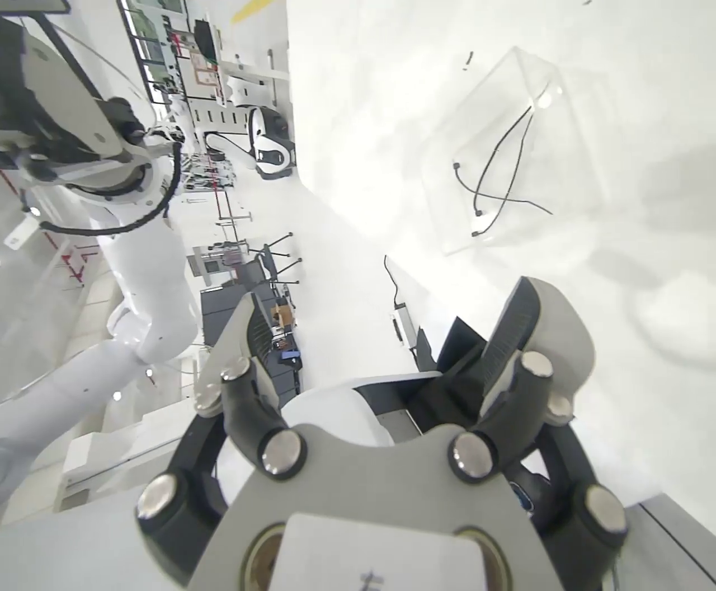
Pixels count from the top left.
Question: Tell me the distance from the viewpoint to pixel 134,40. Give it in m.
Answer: About 4.17 meters.

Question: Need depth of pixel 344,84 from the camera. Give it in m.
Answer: About 0.35 meters.

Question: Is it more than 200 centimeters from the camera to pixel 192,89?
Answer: Yep.

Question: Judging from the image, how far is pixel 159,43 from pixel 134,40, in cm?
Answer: About 35 centimeters.

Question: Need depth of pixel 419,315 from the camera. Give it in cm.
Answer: About 145 centimeters.

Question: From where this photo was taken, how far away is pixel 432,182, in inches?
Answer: About 10 inches.

